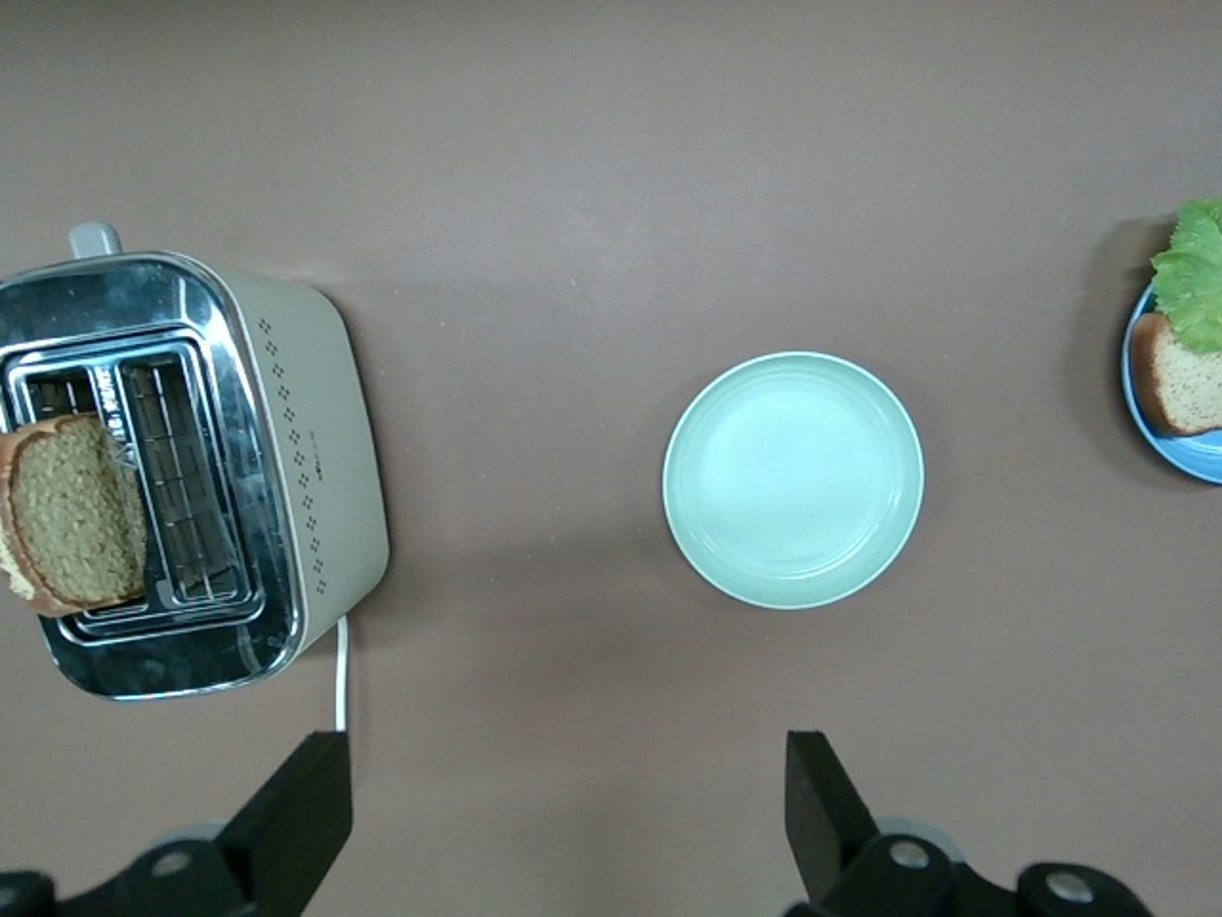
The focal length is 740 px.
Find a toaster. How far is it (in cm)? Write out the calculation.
Pixel: (218, 373)
Endpoints: (149, 254), (238, 684)
Apparent span = sqrt((238 - 149)^2 + (684 - 254)^2) = 439 px
Real span ≈ 24.3 cm
Depth = focal length * real span / apparent span = 740 * 24.3 / 439 = 41.0 cm
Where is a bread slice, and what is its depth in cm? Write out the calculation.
Pixel: (73, 533)
Endpoints: (73, 415), (73, 612)
Apparent span = 612 - 415 = 197 px
Real span ≈ 10.6 cm
Depth = focal length * real span / apparent span = 740 * 10.6 / 197 = 39.8 cm
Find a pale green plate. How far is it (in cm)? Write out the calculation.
Pixel: (795, 469)
Endpoints: (663, 480), (923, 480)
Apparent span = 923 - 663 = 260 px
Real span ≈ 19.9 cm
Depth = focal length * real span / apparent span = 740 * 19.9 / 260 = 56.6 cm
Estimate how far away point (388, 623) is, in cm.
60.6
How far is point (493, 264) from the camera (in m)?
0.566
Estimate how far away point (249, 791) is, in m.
0.627
